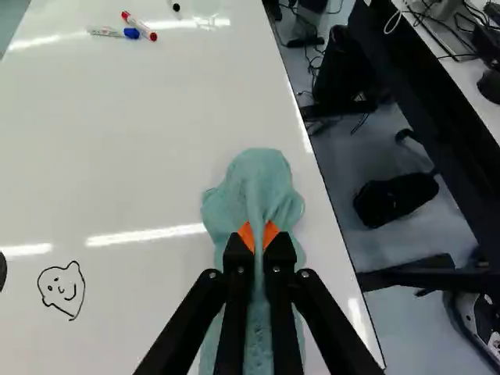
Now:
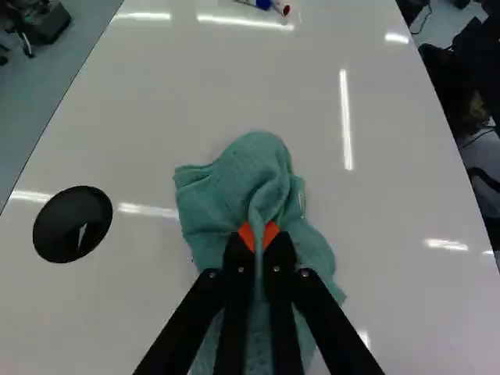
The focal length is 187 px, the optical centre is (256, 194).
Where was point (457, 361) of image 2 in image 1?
hidden
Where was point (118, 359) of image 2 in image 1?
out of view
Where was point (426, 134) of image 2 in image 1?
[281, 131]
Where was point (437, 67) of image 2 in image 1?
[347, 46]
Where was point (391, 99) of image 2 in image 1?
[251, 105]
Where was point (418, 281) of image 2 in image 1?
hidden
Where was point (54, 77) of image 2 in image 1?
out of view
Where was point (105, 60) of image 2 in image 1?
out of view
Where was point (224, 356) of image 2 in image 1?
on the gripper
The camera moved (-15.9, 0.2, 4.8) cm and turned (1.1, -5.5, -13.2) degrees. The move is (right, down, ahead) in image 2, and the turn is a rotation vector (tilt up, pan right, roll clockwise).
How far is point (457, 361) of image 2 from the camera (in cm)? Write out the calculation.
In image 1: hidden, so can't triangulate
Depth ≈ 17.8 cm
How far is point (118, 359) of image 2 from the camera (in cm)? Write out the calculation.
In image 1: out of view, so can't triangulate
Depth ≈ 16.9 cm
